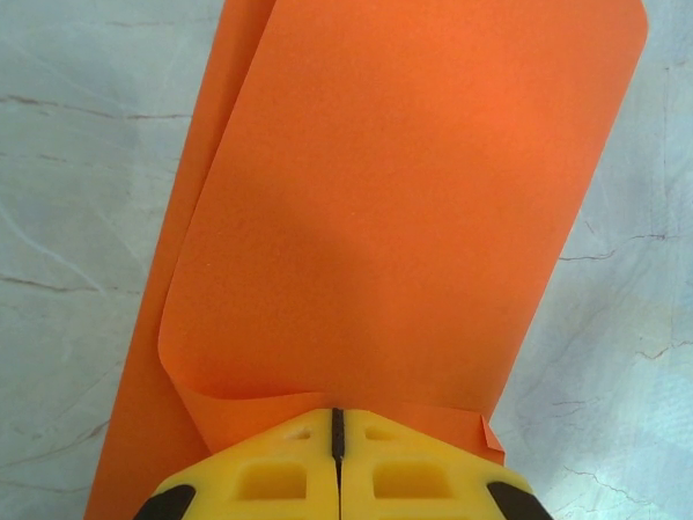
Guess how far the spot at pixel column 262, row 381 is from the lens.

3.2 inches.

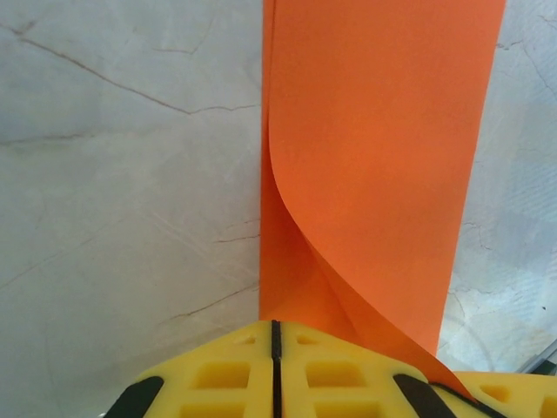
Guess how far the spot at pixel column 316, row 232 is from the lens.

4.1 inches.

